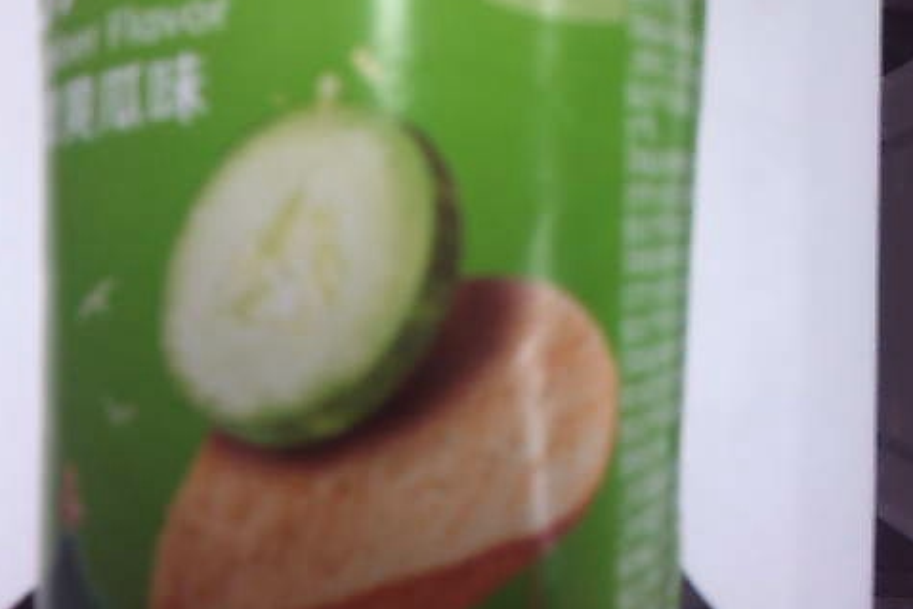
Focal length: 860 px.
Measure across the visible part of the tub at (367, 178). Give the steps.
Actual span: about 5.3 cm
Opposite edges: (50, 195), (690, 201)
Span in the image = sqrt((690 - 50)^2 + (201 - 195)^2) = 640 px
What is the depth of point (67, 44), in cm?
6.7
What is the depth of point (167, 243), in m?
0.06
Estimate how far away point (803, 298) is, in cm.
27.7
